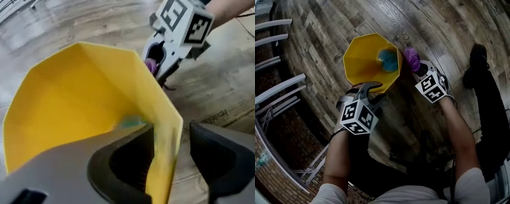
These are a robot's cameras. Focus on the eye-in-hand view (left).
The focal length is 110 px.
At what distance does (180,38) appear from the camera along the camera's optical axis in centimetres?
13.2

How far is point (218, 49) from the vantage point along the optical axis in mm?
371

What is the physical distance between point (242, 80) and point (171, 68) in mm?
381

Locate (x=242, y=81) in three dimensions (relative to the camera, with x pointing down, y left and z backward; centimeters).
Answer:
(-5.4, -45.4, -30.0)

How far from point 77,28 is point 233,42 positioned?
966mm

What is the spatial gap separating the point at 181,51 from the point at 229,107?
316mm

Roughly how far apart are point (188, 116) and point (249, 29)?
73.4cm

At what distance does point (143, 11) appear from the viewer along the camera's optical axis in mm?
596

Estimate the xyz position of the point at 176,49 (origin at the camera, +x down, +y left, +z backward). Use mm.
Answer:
(-94, -86, -176)

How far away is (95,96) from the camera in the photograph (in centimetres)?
19.0

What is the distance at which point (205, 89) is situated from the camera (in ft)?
1.135

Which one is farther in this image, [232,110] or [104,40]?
[104,40]

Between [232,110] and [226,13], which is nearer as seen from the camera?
[226,13]

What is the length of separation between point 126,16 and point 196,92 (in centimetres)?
63.3

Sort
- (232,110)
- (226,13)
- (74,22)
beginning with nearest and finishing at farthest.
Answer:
(226,13) → (232,110) → (74,22)

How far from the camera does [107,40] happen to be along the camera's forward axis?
21.85 inches

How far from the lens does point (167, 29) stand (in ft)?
0.502

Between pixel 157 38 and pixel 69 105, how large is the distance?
207 millimetres

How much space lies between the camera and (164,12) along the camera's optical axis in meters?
0.146

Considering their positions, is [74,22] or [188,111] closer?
[188,111]

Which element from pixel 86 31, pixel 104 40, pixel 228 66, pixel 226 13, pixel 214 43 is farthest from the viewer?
pixel 86 31

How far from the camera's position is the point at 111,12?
0.660m

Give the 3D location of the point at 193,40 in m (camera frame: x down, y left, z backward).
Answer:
(-0.095, -0.099, -0.140)
